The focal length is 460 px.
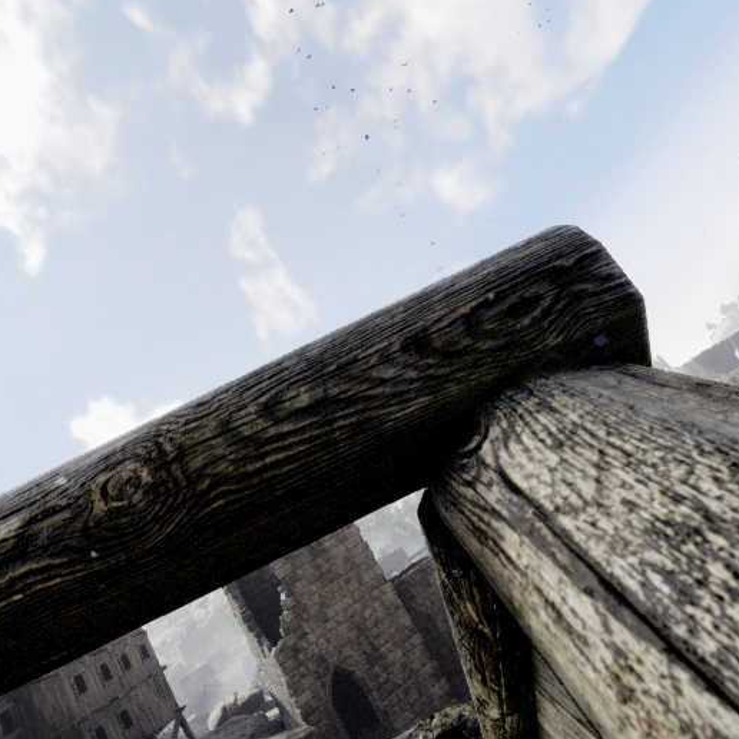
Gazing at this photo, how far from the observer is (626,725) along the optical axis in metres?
0.45

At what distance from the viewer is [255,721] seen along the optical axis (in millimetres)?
20473

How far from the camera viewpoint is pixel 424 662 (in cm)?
1960

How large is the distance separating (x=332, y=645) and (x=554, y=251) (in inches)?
843

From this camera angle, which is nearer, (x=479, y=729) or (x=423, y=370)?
(x=423, y=370)

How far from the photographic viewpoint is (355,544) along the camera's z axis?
2124 cm

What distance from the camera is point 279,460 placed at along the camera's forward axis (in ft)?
2.97

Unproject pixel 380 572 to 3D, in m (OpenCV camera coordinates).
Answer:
(0.45, 9.53, 20.97)

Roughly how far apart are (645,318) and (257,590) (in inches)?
1044

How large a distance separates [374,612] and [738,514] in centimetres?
2229

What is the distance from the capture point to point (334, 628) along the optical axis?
19030mm

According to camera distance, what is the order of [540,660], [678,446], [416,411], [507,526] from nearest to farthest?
1. [678,446]
2. [507,526]
3. [416,411]
4. [540,660]

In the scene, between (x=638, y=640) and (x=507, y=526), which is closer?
(x=638, y=640)

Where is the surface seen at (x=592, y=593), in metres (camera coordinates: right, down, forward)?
(0.25, 0.26, 0.53)

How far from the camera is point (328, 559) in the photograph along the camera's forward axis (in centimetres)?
2049

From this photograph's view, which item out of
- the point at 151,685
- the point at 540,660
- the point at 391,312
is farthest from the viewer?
the point at 151,685

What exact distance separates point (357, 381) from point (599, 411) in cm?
44

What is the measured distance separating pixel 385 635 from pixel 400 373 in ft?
72.5

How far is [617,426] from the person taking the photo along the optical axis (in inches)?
26.7

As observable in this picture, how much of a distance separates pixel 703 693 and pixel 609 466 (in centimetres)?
27

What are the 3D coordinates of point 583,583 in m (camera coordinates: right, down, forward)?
(0.25, 0.25, 0.54)

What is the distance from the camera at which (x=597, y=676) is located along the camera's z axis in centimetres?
49

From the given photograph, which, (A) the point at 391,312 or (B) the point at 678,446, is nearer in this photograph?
(B) the point at 678,446
